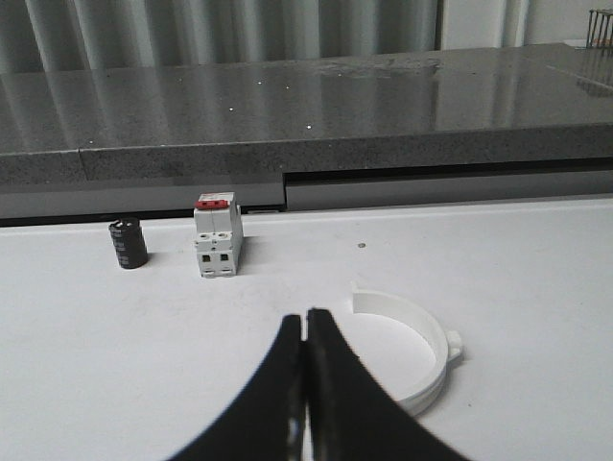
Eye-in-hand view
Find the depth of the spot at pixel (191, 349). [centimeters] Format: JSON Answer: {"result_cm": 38.5}
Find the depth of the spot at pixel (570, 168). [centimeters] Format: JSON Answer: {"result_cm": 57.2}
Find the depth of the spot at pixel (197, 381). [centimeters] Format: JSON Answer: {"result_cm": 35.4}
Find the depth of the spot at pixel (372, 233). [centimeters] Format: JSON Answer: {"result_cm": 53.0}
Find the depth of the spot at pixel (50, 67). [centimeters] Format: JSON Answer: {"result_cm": 104.0}
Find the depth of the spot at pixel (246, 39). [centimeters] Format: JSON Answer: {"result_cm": 102.5}
